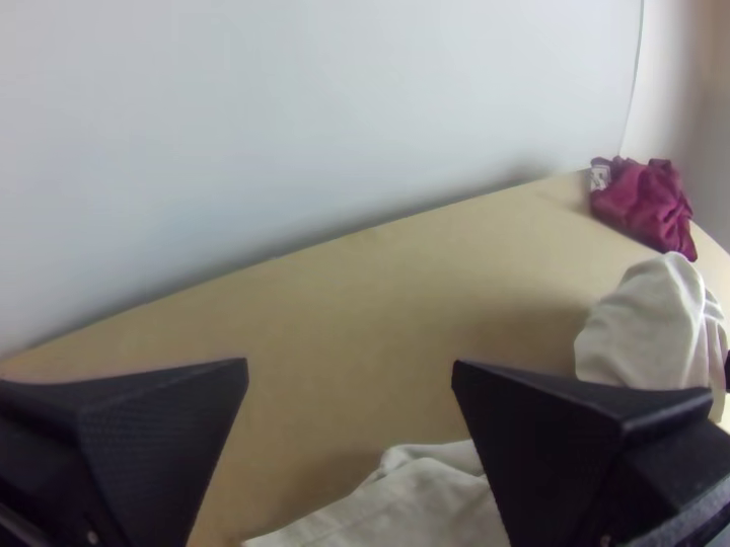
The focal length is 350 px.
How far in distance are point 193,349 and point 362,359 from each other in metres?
0.17

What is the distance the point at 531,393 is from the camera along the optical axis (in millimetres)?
67

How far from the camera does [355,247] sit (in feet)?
1.41

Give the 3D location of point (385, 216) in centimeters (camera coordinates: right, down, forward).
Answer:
(3.7, -10.0, 60.5)

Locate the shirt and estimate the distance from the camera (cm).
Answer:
(413, 496), 21.5 cm

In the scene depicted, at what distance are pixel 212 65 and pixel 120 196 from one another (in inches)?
8.25

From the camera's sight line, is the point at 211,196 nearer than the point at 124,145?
No

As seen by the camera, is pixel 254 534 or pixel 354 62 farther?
pixel 354 62

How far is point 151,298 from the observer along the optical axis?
48.7 centimetres

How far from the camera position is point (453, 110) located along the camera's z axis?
1.719 feet

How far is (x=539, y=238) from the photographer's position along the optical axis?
1.401 feet

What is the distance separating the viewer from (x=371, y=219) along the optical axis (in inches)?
23.40

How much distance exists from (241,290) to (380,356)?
18.1cm

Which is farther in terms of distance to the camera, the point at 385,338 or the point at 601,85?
the point at 601,85

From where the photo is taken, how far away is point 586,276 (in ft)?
1.22

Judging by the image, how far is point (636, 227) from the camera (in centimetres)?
41.6

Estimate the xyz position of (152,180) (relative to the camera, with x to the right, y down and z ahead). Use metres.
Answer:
(-0.277, -0.124, 0.388)

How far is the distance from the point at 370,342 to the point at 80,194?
0.42m
